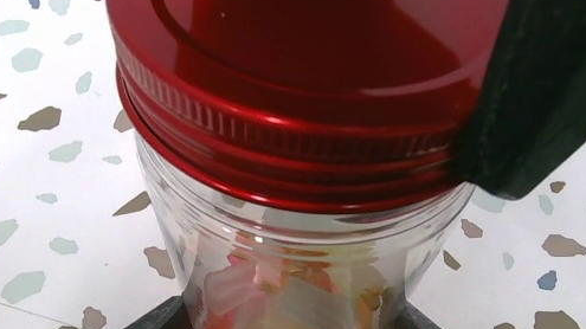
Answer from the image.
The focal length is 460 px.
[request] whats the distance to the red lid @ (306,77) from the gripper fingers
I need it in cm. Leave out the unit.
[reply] 10.4
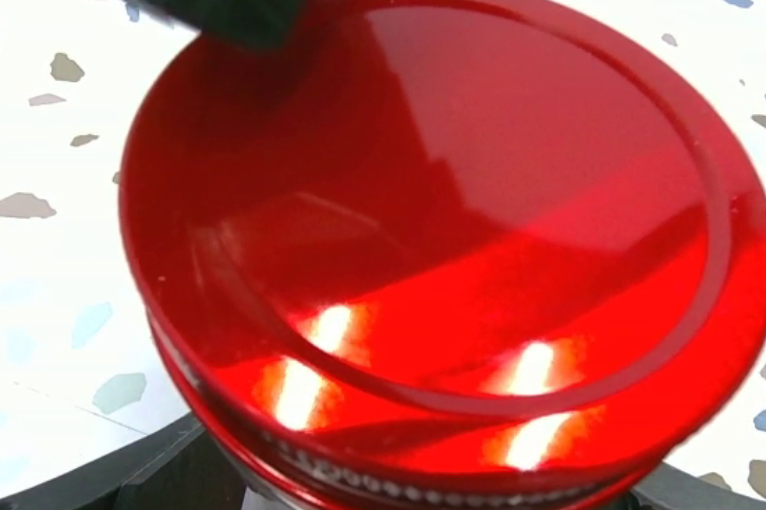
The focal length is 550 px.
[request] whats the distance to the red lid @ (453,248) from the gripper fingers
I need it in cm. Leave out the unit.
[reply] 9.9
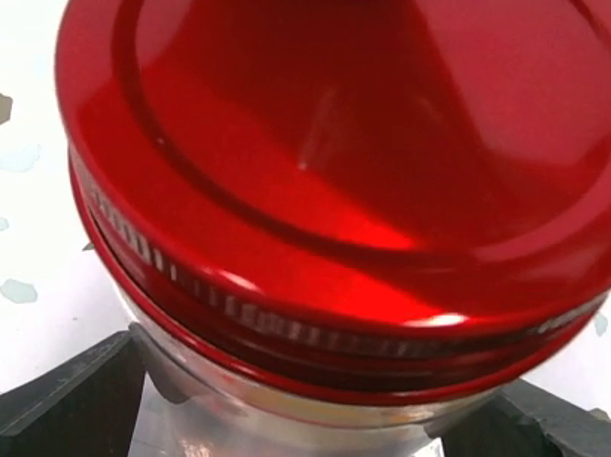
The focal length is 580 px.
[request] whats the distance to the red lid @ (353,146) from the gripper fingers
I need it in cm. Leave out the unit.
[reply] 10.1
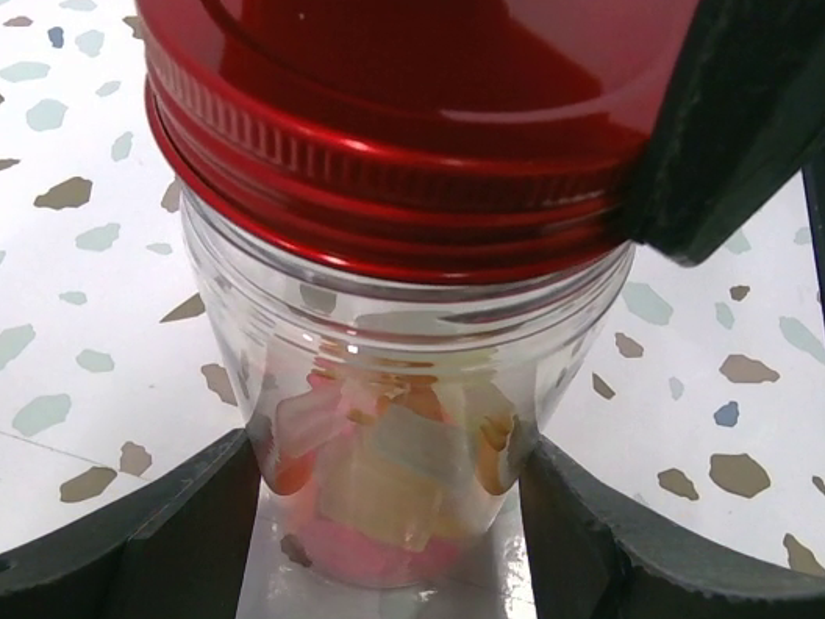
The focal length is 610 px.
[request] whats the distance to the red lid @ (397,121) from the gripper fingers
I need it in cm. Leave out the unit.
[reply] 10.8
